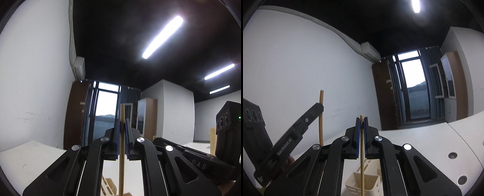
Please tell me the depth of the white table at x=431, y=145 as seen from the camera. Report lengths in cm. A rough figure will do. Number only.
38
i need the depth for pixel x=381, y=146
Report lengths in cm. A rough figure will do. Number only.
8
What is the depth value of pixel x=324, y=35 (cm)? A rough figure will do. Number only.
102
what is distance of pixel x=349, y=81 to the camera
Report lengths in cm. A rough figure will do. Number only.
142
